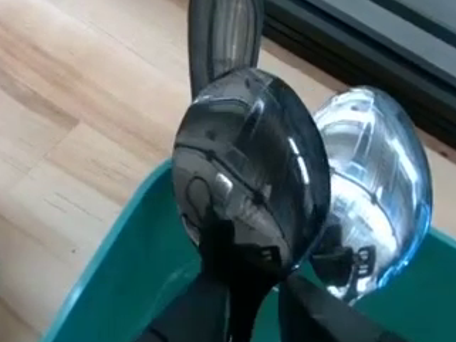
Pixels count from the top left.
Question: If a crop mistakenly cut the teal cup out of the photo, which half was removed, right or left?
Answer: right

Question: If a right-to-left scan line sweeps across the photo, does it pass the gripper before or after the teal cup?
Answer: after

